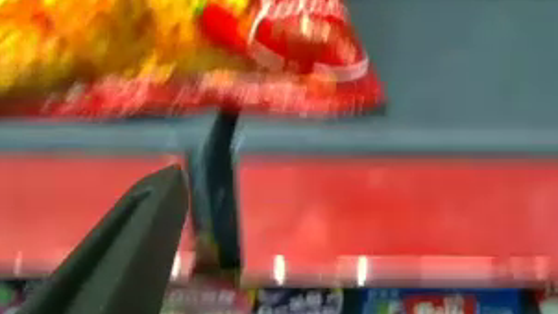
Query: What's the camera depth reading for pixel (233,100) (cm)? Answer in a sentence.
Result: The camera is 20.3 cm from pixel (233,100).
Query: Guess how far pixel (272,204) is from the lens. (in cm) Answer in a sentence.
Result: It's 18.7 cm away.
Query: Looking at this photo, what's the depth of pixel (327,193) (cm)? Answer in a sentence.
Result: Pixel (327,193) sits about 18.3 cm away.
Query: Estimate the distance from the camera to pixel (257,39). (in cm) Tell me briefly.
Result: About 19.0 cm.
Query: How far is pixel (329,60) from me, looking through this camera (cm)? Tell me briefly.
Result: About 19.4 cm from the camera.
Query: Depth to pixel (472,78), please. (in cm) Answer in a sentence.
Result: The camera is 20.4 cm from pixel (472,78).
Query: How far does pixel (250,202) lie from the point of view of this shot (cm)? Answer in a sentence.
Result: I'd estimate 18.8 cm.
